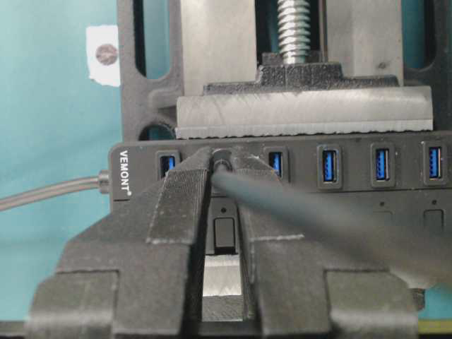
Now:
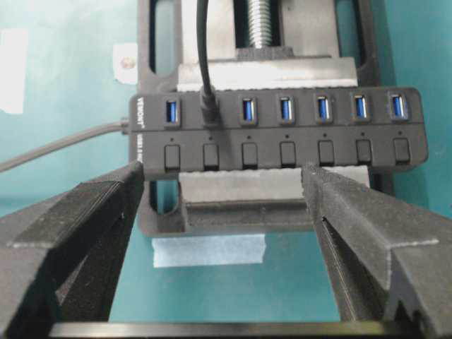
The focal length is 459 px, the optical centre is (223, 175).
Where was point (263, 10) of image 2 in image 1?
[300, 1]
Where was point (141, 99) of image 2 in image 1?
[125, 152]
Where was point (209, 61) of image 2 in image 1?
[220, 89]
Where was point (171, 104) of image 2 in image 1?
[168, 158]
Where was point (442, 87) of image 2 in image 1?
out of view
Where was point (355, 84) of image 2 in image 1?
[430, 127]
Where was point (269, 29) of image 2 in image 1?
[307, 30]
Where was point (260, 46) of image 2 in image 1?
[294, 59]
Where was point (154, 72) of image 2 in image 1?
[143, 73]
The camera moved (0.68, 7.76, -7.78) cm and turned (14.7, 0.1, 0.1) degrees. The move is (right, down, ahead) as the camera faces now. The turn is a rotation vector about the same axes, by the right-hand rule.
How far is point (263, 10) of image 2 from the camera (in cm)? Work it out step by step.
Same point in image 1: (300, 1)
Lens distortion: small
With the camera's turn undone = (300, 1) rotated by (-14.7, -0.1, -0.1) degrees = (294, 126)
Shift in y = 126 - 10 = 116 px
Pixels from centre = 126 - 175 = -49 px
Depth = (focal length * move down - pixels from centre * move ahead) / shift = (459 * 7.76 - (-49) * (-7.78)) / 116 = (3561.84 - 381.22) / 116 = 3180.62 / 116 = 27.4 cm
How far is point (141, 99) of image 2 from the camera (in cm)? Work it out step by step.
Same point in image 1: (125, 152)
Lens distortion: small
With the camera's turn undone = (125, 152) rotated by (-14.7, -0.1, -0.1) degrees = (122, 271)
Shift in y = 271 - 99 = 172 px
Pixels from centre = 271 - 175 = 96 px
Depth = (focal length * move down - pixels from centre * move ahead) / shift = (459 * 7.76 - 96 * (-7.78)) / 172 = (3561.84 - (-746.88)) / 172 = 4308.72 / 172 = 25.1 cm
